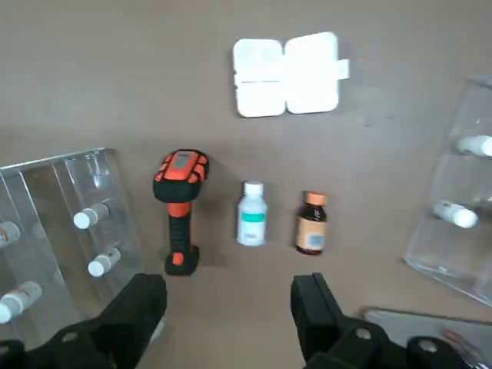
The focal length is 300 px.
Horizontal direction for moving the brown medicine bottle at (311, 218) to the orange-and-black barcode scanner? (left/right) left
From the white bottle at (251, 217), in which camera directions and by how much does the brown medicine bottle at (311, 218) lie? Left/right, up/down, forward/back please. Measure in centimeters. right by 9.4 cm; down by 0.2 cm; back by 0.0 cm
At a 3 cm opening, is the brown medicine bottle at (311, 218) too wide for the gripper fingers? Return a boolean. true
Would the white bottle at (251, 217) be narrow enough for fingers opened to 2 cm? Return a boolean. false
